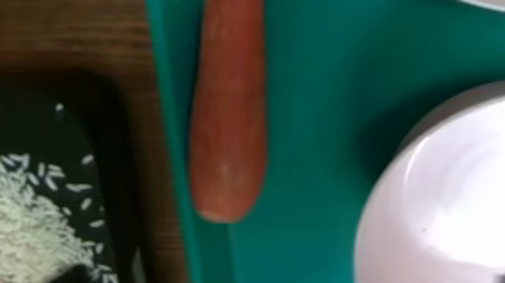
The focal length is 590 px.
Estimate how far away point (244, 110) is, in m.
0.21
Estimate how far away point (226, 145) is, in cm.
20.7
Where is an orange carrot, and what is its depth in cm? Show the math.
Position in the image: (229, 112)
Edge pixels: (201, 36), (263, 37)
Size in pixels = √((263 − 201)² + (37 − 36)²) = 62 px
Physical size ≈ 2.2 cm
Depth = focal length × physical size ÷ size in pixels = 590 × 2.2 ÷ 62 = 20.9 cm
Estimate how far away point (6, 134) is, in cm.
24.6
